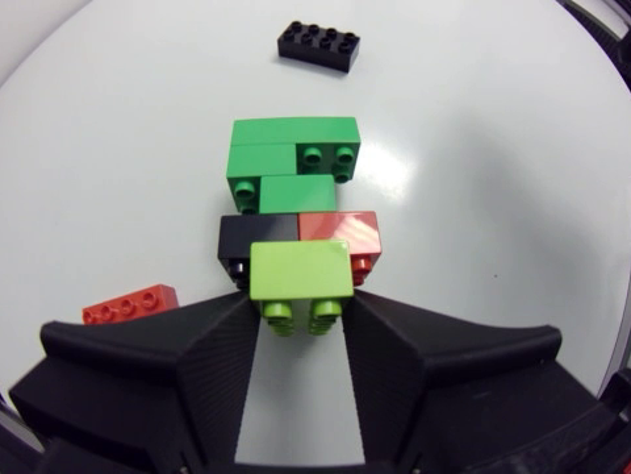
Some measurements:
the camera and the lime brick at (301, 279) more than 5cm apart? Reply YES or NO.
YES
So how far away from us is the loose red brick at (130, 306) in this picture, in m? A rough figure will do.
0.14m
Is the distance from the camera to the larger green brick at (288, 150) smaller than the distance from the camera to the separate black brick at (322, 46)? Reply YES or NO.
YES
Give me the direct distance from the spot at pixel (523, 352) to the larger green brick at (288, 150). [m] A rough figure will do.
0.12m
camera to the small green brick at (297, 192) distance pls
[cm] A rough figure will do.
12cm
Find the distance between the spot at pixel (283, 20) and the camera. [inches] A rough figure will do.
9in
